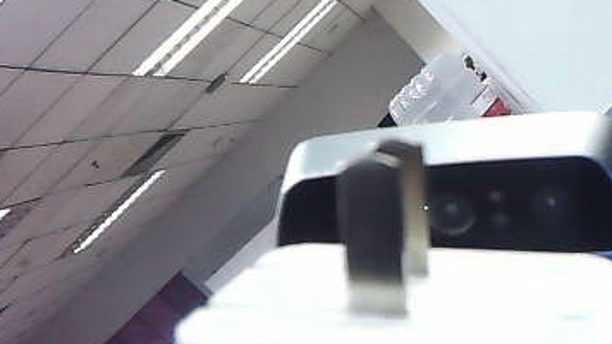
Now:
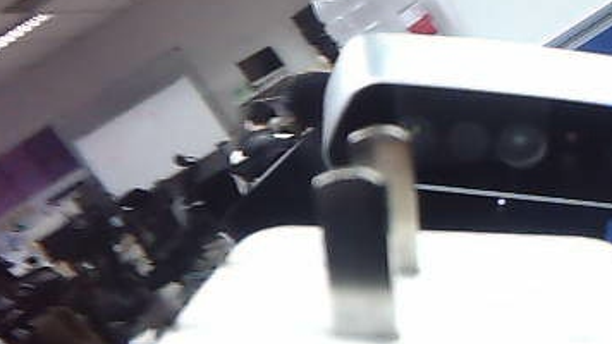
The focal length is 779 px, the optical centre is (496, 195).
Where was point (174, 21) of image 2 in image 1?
[272, 153]
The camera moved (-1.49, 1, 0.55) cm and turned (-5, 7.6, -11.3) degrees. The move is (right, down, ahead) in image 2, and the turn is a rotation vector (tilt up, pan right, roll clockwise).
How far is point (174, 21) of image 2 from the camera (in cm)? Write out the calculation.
Match in image 1: (272, 153)
Lens distortion: small
Without the rotation = (272, 153) rotated by (5, -7.6, 11.3) degrees = (173, 24)
Disparity in y = 24 − 21 = 3 px, too small to triangulate
Depth ≈ 563.3 cm
